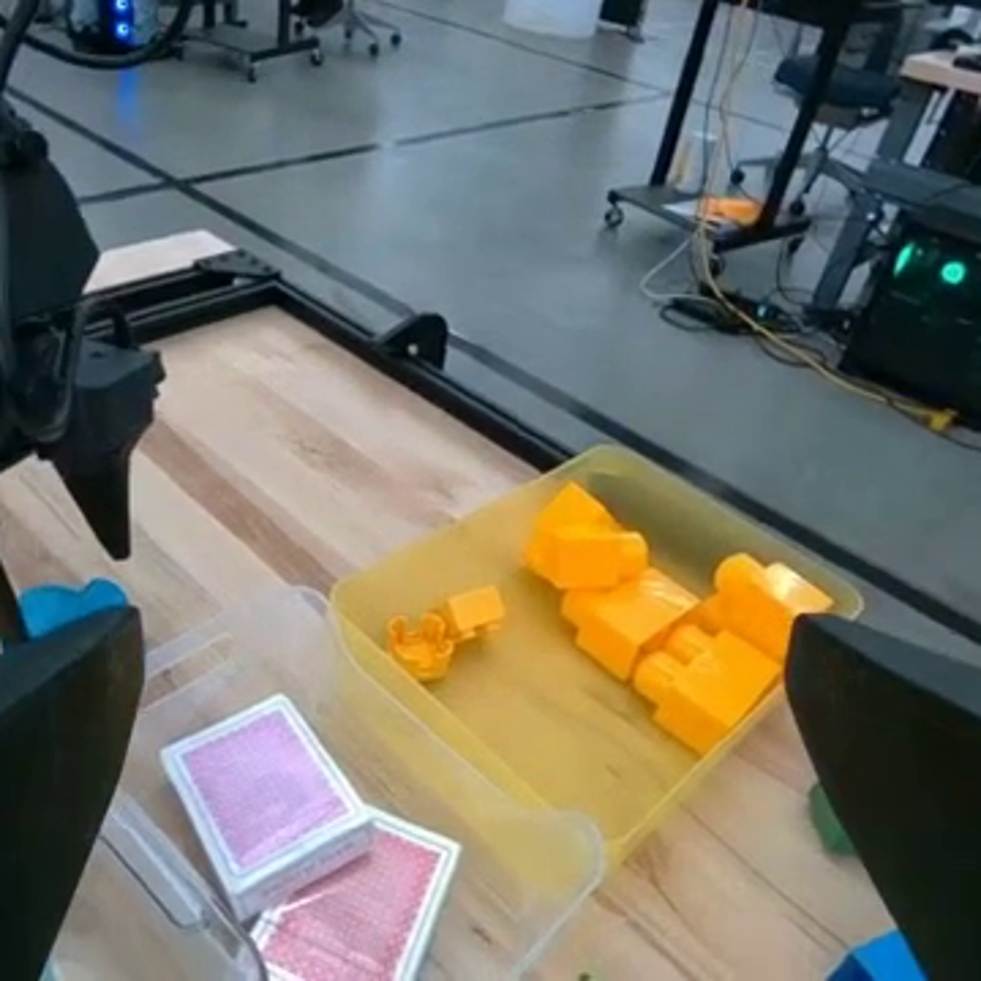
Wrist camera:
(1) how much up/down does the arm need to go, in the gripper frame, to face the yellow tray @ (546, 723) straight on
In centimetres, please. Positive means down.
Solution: +23
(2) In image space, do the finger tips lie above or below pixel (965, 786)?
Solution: above
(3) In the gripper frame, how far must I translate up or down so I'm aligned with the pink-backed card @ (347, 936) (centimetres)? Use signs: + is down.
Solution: +24
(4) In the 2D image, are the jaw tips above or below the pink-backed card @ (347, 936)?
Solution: above
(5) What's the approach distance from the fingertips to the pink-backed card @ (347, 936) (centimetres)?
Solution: 18
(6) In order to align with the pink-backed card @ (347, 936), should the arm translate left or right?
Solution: left
